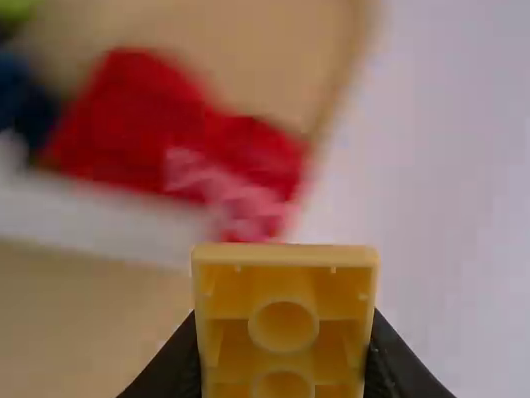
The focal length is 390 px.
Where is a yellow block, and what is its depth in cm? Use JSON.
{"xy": [286, 331], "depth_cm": 7.7}
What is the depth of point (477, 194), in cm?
23.2
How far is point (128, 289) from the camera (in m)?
0.165
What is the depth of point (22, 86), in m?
0.130
